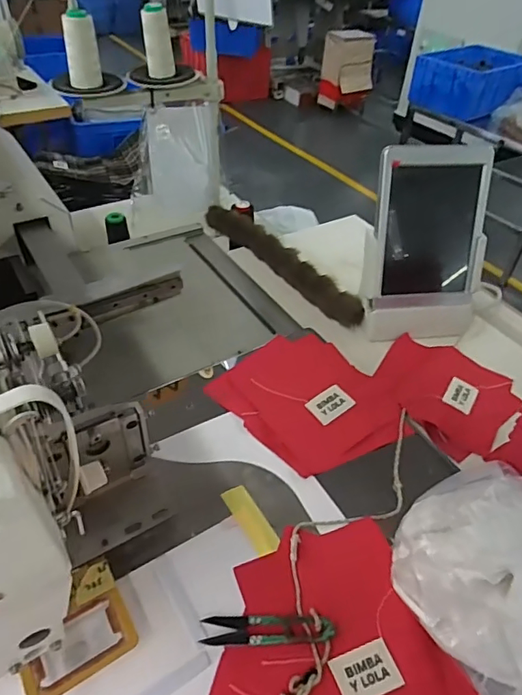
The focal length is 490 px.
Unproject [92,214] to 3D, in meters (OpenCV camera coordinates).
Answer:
(-0.384, -0.305, 1.125)

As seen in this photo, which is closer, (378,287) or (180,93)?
(378,287)

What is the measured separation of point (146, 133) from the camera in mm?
938

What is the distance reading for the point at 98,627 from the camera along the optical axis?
1.300ft

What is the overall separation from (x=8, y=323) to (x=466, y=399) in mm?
530

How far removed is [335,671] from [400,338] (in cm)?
42.2

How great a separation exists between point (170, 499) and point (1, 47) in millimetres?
1738

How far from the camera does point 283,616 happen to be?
1.336ft

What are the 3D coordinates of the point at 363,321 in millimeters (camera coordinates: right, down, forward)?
(143, -36, 692)

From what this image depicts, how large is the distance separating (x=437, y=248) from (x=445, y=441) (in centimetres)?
25.5

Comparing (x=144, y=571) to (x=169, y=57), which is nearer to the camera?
(x=144, y=571)

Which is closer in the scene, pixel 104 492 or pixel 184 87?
pixel 104 492

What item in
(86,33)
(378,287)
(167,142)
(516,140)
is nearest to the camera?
(378,287)

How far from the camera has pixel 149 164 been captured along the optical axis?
965mm

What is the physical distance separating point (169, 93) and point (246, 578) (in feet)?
2.667

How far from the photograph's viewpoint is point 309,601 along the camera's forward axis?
417 mm

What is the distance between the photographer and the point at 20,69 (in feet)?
5.851

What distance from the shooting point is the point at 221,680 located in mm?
373

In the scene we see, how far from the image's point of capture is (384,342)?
2.238 ft

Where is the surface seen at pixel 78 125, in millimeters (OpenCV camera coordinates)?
(-616, -749, 1661)

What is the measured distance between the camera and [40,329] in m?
0.292

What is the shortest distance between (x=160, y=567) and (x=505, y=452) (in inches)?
14.60

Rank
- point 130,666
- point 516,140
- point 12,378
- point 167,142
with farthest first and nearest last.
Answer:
point 516,140
point 167,142
point 130,666
point 12,378
